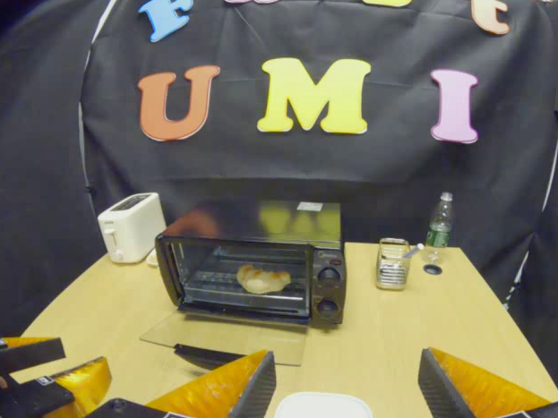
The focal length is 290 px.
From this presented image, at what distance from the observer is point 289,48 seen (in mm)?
842

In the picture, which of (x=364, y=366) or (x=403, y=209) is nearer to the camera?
(x=364, y=366)

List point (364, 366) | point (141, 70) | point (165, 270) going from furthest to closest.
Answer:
point (141, 70) > point (165, 270) > point (364, 366)

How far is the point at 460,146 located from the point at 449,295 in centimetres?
60.2

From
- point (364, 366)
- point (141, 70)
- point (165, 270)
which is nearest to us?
point (364, 366)

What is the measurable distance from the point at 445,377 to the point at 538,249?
115.5 centimetres

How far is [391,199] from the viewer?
3.010 feet

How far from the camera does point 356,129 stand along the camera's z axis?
2.905ft

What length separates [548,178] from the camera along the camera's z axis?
28.75 inches

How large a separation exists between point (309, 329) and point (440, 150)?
0.770 m

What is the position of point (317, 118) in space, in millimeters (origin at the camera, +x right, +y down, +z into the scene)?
(112, -341, 901)

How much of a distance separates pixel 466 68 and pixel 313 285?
3.158 ft

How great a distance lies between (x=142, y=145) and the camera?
2.953 feet

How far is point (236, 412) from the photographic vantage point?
3.06 inches

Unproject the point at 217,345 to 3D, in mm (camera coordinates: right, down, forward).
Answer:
(-126, 271, 461)

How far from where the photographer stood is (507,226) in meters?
0.835

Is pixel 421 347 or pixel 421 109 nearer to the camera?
pixel 421 347

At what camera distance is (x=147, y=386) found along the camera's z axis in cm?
35.4

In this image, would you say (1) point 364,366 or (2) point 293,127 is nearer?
(1) point 364,366

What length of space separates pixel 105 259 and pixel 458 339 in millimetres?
1013

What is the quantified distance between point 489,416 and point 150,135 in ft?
3.485

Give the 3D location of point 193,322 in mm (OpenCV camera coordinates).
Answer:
(-187, 250, 525)

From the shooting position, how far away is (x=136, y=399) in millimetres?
319
